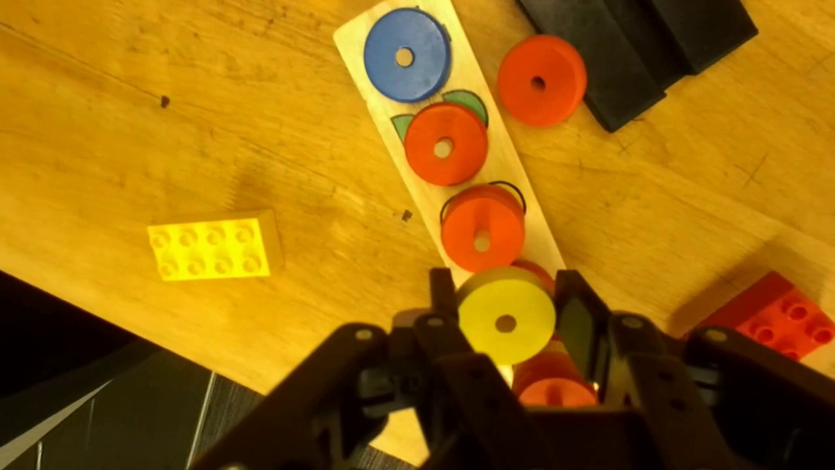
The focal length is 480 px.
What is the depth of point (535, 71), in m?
0.196
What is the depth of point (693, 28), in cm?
18.7
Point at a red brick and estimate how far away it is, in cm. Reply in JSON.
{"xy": [776, 314], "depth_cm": 21.3}
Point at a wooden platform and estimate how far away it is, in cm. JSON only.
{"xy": [392, 108], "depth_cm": 22.1}
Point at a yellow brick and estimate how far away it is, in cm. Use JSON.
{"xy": [212, 249], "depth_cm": 24.8}
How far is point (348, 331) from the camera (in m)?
0.119
